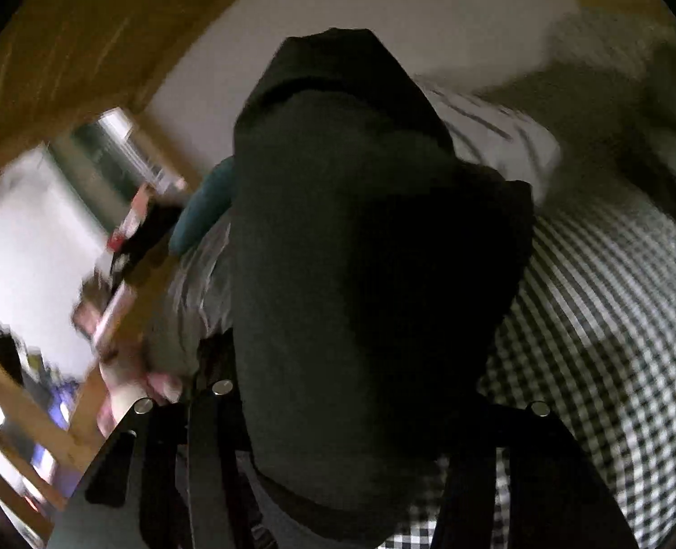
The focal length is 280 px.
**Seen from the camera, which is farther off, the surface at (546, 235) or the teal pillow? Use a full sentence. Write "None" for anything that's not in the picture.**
Of the surface at (546, 235) and the teal pillow, the one sitting further away is the teal pillow.

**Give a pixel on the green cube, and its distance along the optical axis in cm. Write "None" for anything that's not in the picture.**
None

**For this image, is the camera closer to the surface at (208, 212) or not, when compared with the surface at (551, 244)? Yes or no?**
No

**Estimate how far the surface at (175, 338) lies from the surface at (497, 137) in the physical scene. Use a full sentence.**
Measured point to point, the surface at (497, 137) and the surface at (175, 338) are 78.9 cm apart.

